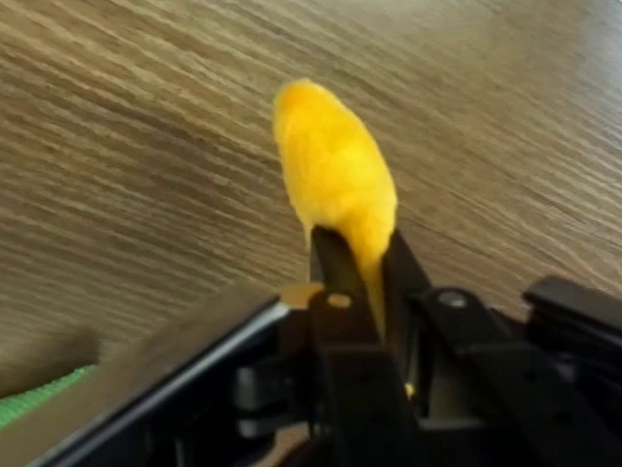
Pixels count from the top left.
| closer to viewer the spot at (235, 5) vs the spot at (294, 281) | The spot at (235, 5). |
| dist the spot at (562, 251) to the spot at (57, 279) | 0.22 metres. |
| further back: the spot at (57, 279) or the spot at (427, 323) | The spot at (57, 279). |
| the spot at (127, 38) distance from viewpoint | 0.20 metres. |
| the spot at (562, 251) distance from viewpoint | 0.31 metres. |
